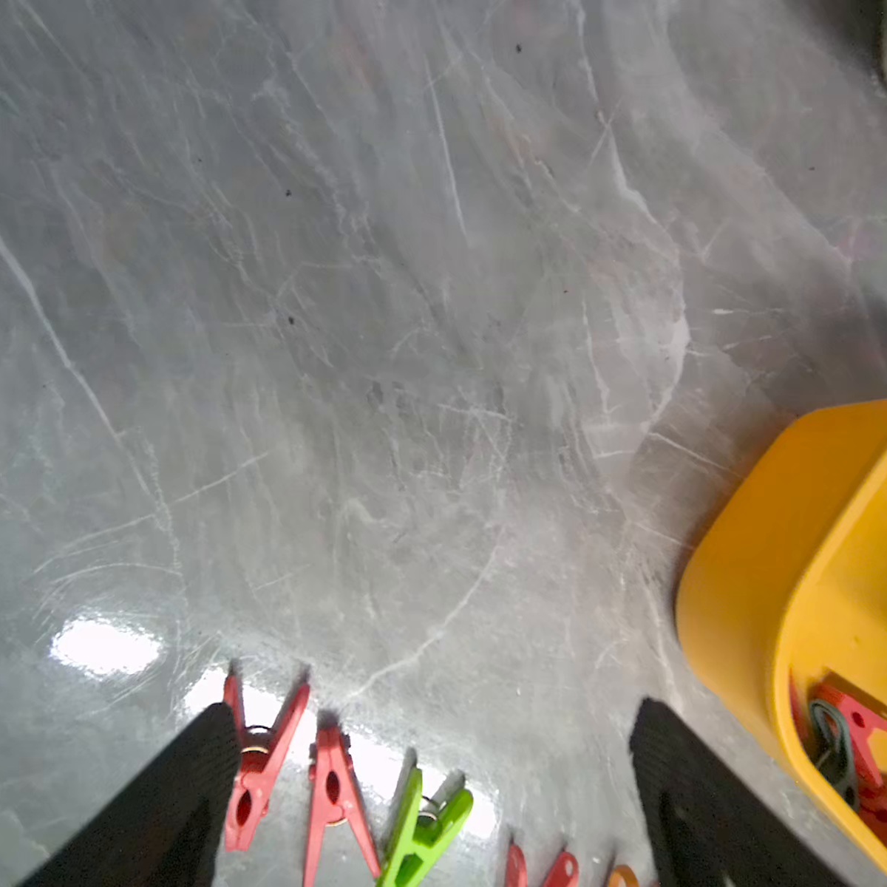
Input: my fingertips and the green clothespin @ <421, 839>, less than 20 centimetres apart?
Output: yep
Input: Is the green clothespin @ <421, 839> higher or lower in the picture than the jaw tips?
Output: lower
